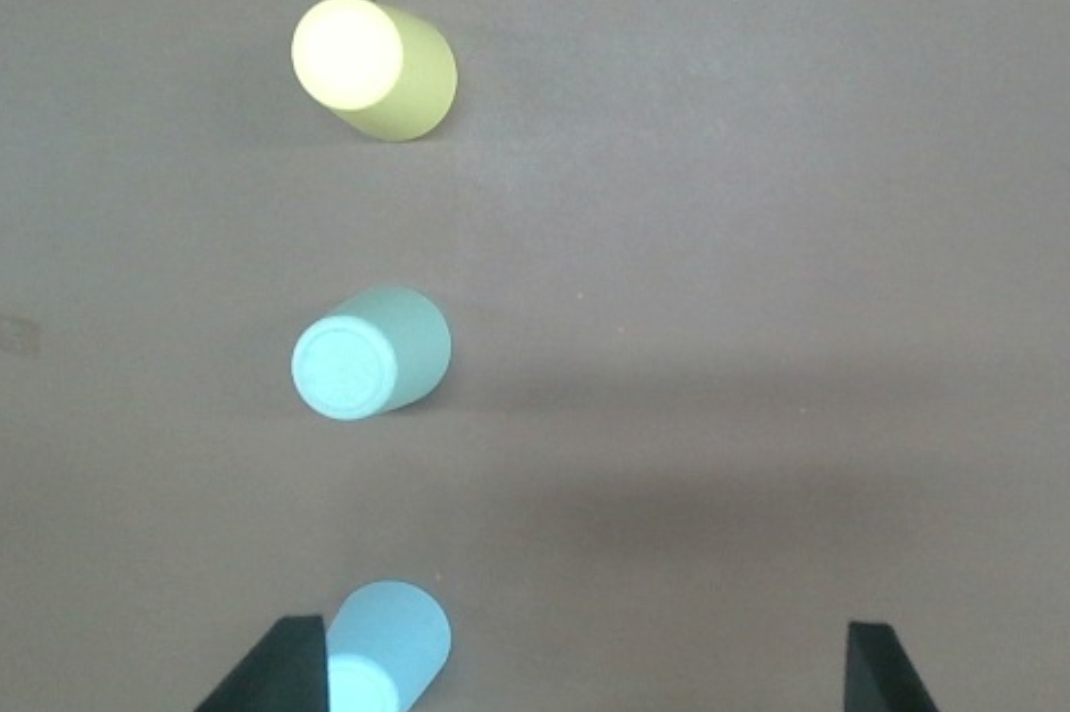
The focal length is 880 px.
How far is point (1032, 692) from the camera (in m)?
0.571
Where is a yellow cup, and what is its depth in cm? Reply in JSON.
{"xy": [372, 62], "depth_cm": 44.3}
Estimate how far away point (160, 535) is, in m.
0.561
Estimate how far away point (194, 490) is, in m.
0.558
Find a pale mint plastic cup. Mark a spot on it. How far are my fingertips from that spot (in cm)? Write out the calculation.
Where the fingertips would meet: at (596, 642), depth: about 16.4 cm
Pale mint plastic cup: at (372, 358), depth: about 46.1 cm
Forward = object depth - fingertip depth = 46.1 - 16.4 = 29.7 cm
Right of the fingertips: about -13.7 cm
Down from the fingertips: about -4.1 cm
Straight-line distance = sqrt(forward^2 + right^2 + down^2) = sqrt(29.7^2 + (-13.7)^2 + (-4.1)^2) = 33.0 cm
